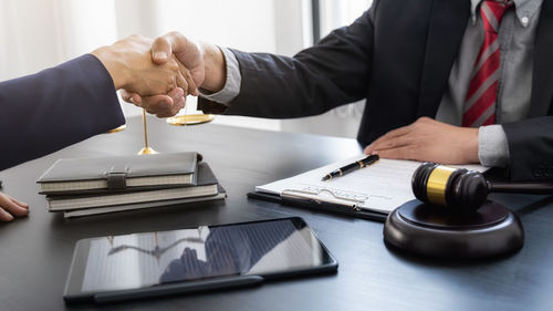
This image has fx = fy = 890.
how far is the clipboard at (x=347, y=188) from the tablet at (x=194, y=259) in real life
Give it in cm. No need to be exact. Format: JSON
Answer: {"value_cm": 25}
Tell me how far into the scene the tablet sits, measured from the camera. Give it in cm. No need to be exact. Format: JSON
Answer: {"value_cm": 83}
Estimate the physical length of the tablet from the picture. Give it in cm. No need to be exact. Format: JSON
Answer: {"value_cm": 24}
Tell me the actual length of the black notebook at (x=139, y=196). Give it in cm. No need to be exact. Format: JSON
Answer: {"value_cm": 19}
Checking: how far is the clipboard at (x=347, y=188) from my camera right now in cm? No need to be exact. Format: JSON
Answer: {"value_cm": 102}
